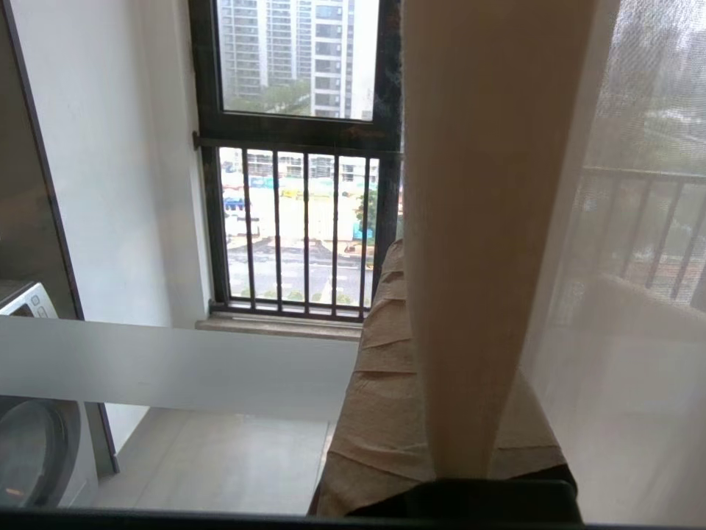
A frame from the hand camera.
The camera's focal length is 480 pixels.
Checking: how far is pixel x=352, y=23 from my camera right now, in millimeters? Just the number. 1707
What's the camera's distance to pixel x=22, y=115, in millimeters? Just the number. 1226
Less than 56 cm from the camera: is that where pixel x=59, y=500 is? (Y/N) N
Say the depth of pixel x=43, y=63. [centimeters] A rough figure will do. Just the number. 126
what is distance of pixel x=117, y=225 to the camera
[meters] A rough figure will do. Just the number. 1.60
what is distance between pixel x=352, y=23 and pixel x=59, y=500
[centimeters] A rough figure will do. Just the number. 175
